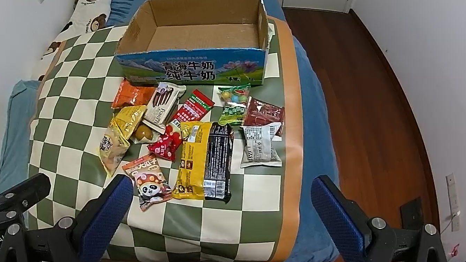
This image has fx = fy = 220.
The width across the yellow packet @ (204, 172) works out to 9.4 cm.
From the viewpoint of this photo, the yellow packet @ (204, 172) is 38.8 cm away.
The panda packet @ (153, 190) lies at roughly 38.5 cm from the camera.
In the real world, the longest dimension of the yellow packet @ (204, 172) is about 15.3 cm.
